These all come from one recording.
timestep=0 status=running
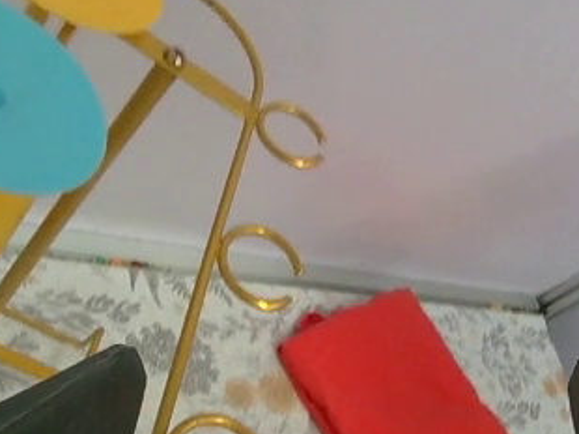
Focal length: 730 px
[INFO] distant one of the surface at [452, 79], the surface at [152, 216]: the surface at [152, 216]
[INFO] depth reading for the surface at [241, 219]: 692mm
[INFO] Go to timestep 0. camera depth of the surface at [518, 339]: 918mm
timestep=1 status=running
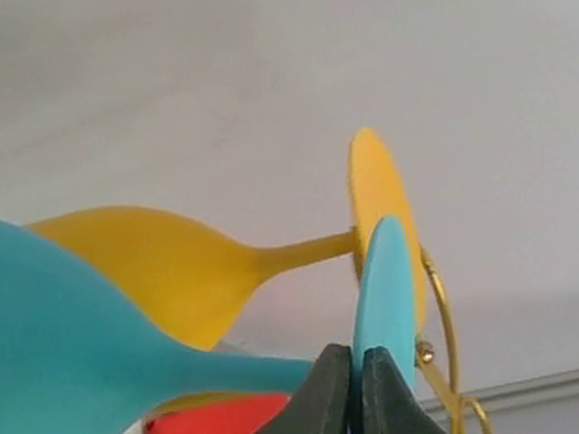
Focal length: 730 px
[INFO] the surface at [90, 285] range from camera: 159mm
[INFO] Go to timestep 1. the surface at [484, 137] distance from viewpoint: 450mm
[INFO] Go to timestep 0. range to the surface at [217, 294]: 684mm
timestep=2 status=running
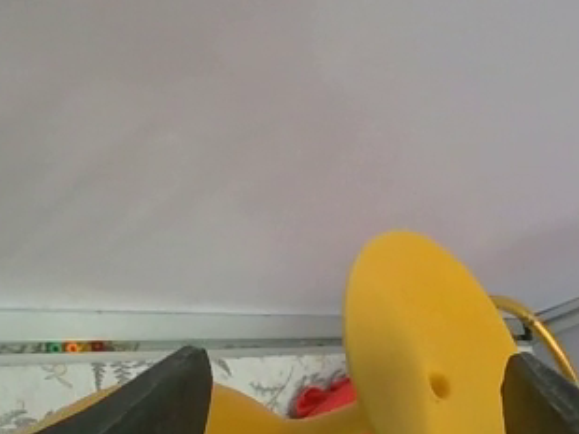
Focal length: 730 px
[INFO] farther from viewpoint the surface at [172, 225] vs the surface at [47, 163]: the surface at [172, 225]
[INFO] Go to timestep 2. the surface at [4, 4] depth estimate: 228mm
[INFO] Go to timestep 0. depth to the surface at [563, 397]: 903mm
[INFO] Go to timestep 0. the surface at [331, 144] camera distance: 614mm
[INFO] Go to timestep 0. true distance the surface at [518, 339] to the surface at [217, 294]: 442mm
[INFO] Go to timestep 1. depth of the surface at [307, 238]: 562mm
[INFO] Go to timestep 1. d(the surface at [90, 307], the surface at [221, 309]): 114mm
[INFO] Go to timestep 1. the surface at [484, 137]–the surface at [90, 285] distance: 341mm
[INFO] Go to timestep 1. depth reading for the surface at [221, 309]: 267mm
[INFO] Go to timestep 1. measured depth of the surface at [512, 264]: 616mm
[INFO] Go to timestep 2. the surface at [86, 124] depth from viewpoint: 298mm
